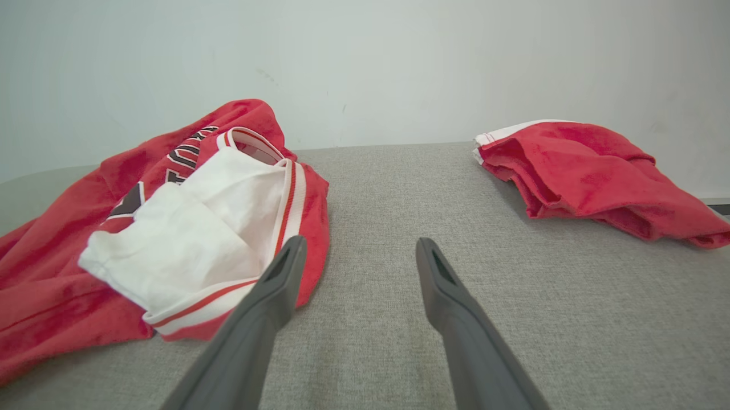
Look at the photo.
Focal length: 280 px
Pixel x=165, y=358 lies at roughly 0.157 metres from the camera.
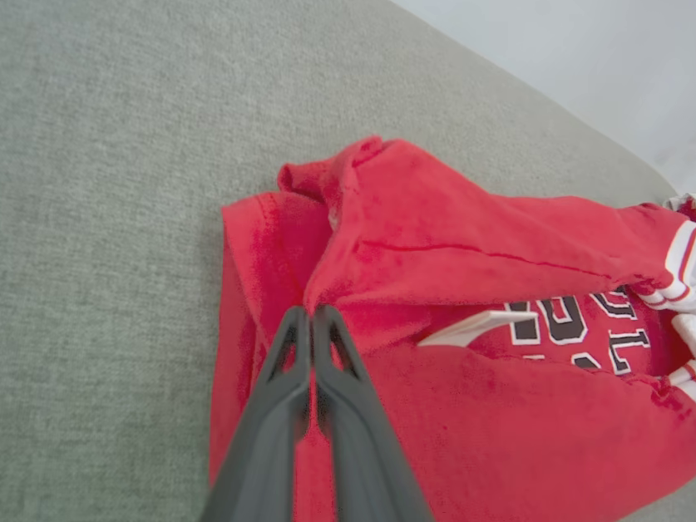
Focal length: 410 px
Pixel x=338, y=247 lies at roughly 0.124 metres from the camera.
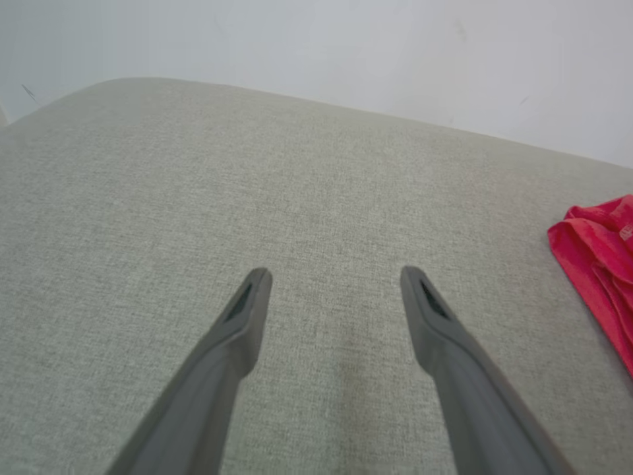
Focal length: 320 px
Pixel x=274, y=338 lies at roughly 0.154 metres from the camera.
